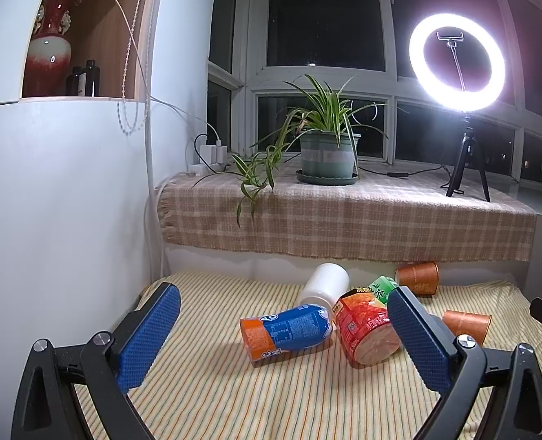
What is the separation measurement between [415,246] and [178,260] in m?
0.53

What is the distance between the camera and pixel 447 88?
417 mm

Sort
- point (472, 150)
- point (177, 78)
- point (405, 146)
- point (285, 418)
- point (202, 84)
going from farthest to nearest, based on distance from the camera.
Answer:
point (405, 146)
point (202, 84)
point (177, 78)
point (472, 150)
point (285, 418)

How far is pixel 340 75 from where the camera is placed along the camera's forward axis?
990 millimetres

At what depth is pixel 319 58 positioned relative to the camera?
1001 millimetres

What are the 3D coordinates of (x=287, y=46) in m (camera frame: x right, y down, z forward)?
(0.070, -0.843, 1.011)

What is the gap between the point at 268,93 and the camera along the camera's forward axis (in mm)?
1100

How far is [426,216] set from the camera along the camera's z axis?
42.3 centimetres

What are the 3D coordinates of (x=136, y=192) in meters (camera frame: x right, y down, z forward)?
(-0.287, -0.056, 0.480)

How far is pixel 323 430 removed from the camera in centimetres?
20.6

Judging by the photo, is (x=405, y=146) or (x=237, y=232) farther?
(x=405, y=146)

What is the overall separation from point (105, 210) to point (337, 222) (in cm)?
43.7

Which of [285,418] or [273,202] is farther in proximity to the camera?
[273,202]

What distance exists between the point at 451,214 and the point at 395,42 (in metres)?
1.00

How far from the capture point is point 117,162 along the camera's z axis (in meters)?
0.41

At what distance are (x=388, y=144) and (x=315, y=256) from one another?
2.829ft

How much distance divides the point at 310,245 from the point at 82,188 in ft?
1.43

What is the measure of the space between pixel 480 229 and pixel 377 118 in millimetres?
837

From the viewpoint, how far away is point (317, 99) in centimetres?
51.4

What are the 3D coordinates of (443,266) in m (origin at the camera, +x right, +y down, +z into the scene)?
(0.375, 0.104, 0.448)

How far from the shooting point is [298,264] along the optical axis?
51.3 cm

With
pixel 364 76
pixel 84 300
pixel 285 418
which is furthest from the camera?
pixel 364 76

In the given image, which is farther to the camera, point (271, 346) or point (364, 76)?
point (364, 76)
